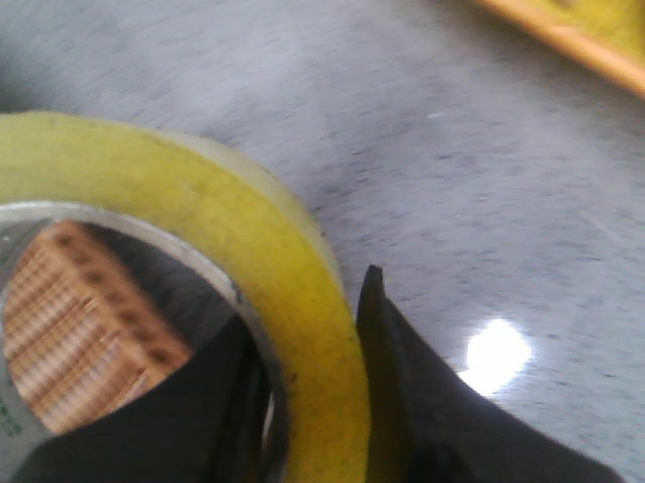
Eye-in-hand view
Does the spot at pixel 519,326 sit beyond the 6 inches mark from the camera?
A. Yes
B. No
A
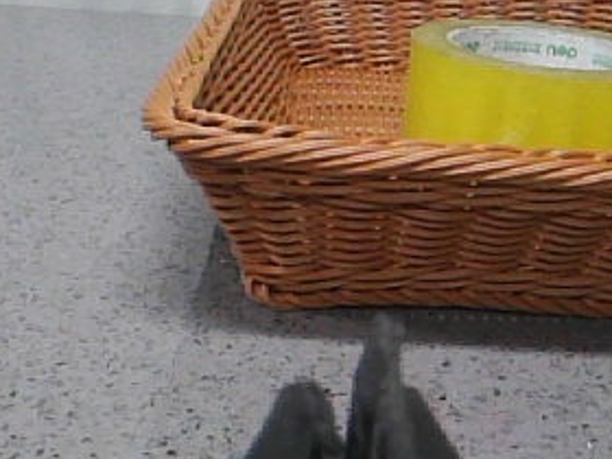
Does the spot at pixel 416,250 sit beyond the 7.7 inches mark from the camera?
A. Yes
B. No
A
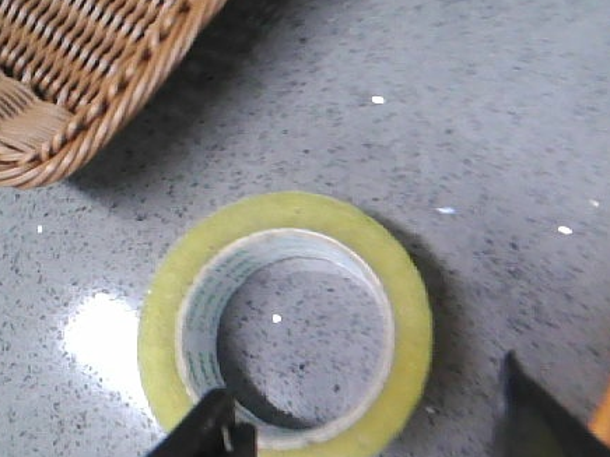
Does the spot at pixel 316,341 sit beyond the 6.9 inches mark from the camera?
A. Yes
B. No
A
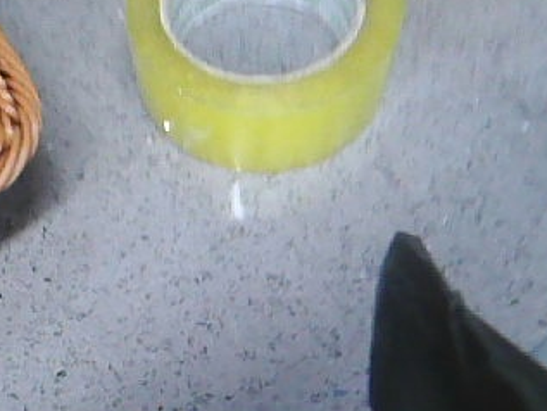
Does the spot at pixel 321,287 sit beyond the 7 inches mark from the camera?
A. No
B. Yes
B
